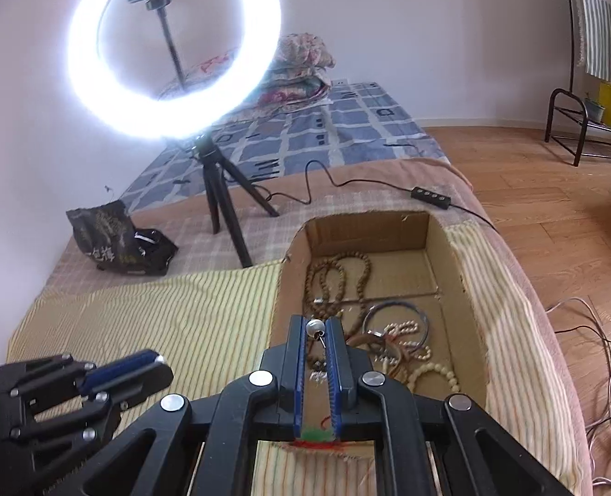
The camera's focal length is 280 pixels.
In this photo, of the spot at (x=366, y=27) and the spot at (x=347, y=150), the more distant one is the spot at (x=366, y=27).
The z-distance from the camera to the spot at (x=458, y=143) is 128 centimetres.
Comparing how far the spot at (x=441, y=434) and the spot at (x=265, y=134) are from the camera, the nearer is the spot at (x=441, y=434).
The camera is separated from the spot at (x=418, y=264) by 33 centimetres.
